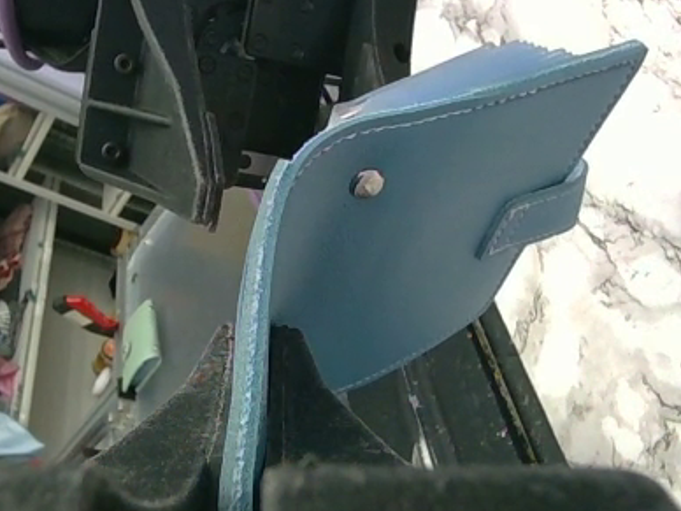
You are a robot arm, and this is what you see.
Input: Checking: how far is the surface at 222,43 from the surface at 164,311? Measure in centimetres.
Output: 70.6 cm.
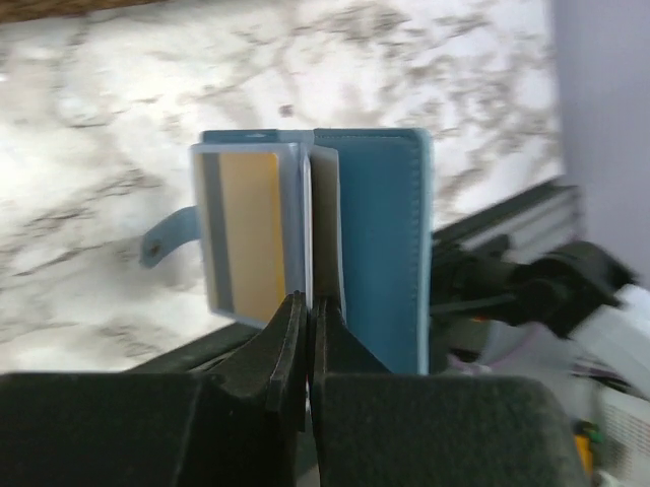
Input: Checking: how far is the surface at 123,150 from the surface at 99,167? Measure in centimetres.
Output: 1.7 cm.
